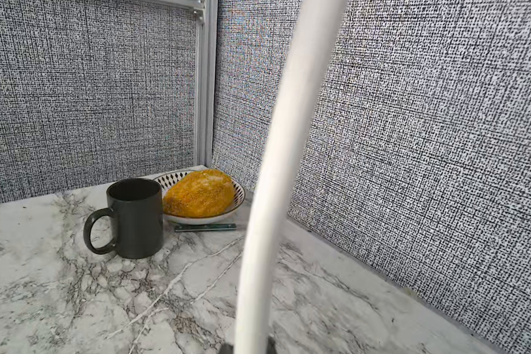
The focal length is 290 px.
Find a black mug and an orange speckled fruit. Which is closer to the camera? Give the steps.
Black mug: pixel (144, 206), depth ~ 43.3 cm
Orange speckled fruit: pixel (202, 196), depth ~ 54.4 cm
Compare the depths: 43.3 < 54.4
Answer: black mug
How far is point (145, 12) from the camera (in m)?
0.67
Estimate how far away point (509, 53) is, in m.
0.35
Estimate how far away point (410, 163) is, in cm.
46.6
